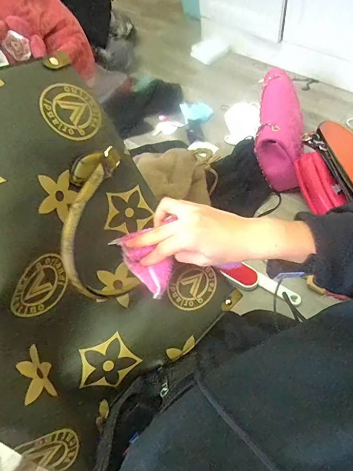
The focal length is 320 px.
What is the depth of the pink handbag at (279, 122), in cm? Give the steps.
Endpoints: (281, 69), (277, 191)
Actual size ≈ 33.3 cm
Size in the image = sqrt((281 - 277)^2 + (191 - 69)^2) = 122 px
Distance = focal length * actual size / size in the image = 320 * 33.3 / 122 = 87.3 cm
